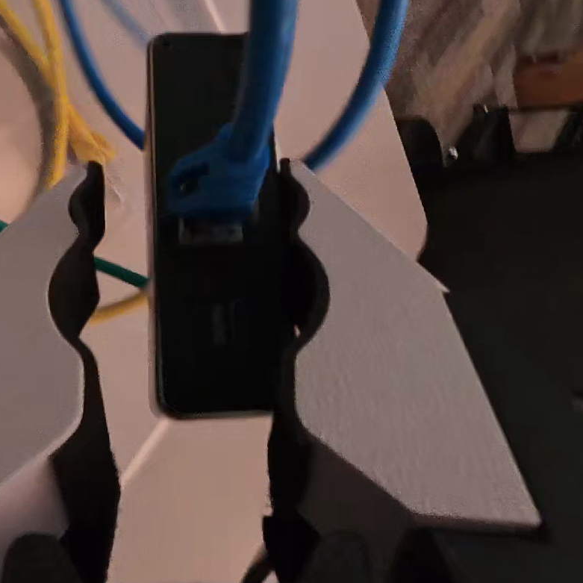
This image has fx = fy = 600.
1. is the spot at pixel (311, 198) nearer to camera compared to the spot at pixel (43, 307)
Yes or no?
no
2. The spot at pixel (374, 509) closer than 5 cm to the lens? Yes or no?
no
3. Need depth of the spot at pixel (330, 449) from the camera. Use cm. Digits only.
7.5
